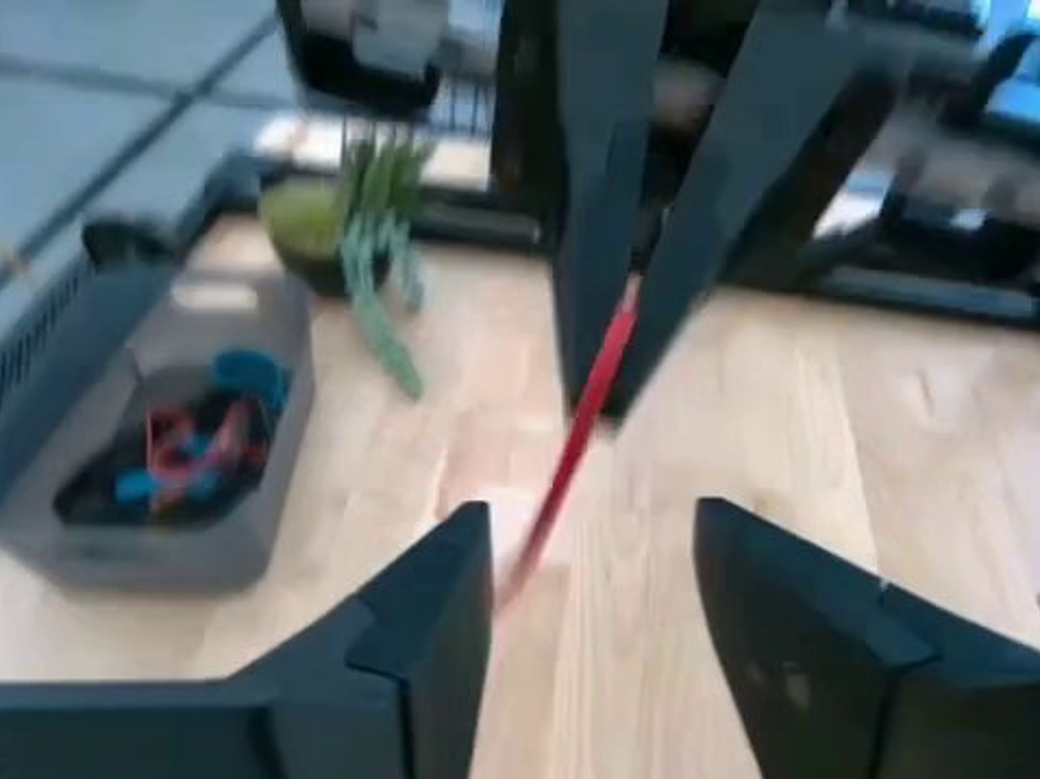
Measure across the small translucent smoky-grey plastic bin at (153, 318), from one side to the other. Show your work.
Real span ≈ 15.5 cm
Edges: (23, 386), (294, 459)
Span in the image = √((294 - 23)² + (459 - 386)²) = 281 px
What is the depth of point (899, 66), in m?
0.121
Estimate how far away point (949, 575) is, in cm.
42.5
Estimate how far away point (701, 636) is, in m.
0.390
